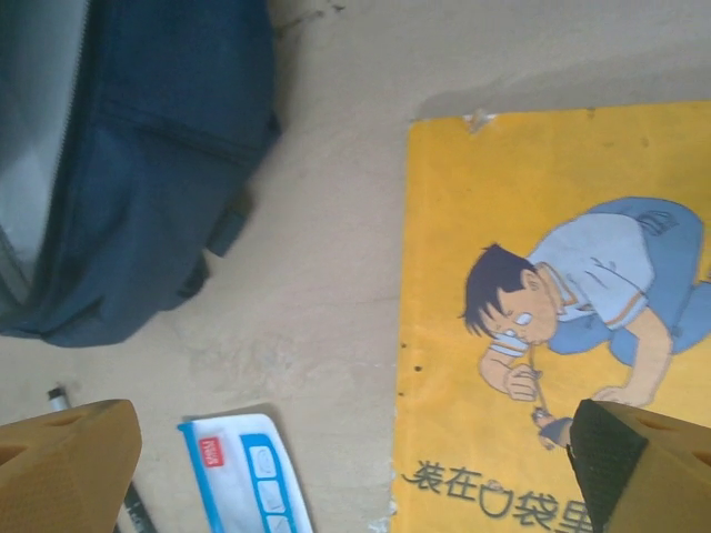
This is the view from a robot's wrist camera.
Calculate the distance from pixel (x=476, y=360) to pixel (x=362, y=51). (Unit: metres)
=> Roughly 0.141 meters
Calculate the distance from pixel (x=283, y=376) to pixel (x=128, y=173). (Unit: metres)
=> Roughly 0.133 meters
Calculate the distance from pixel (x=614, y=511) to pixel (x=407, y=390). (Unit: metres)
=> Roughly 0.114 meters
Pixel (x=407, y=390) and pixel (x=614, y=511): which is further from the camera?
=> Pixel (x=407, y=390)
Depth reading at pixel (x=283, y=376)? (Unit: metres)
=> Roughly 0.241 meters
